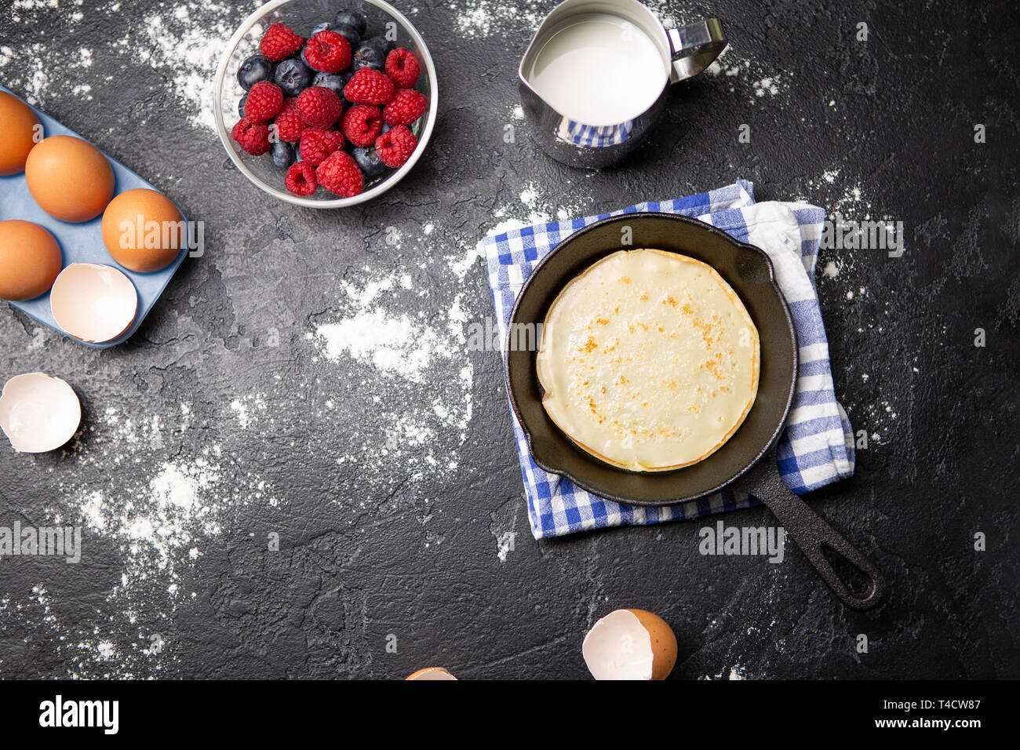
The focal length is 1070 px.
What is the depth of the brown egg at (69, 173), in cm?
60.3
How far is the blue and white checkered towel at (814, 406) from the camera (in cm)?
61.3
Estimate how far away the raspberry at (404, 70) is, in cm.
60.2
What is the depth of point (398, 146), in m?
0.601
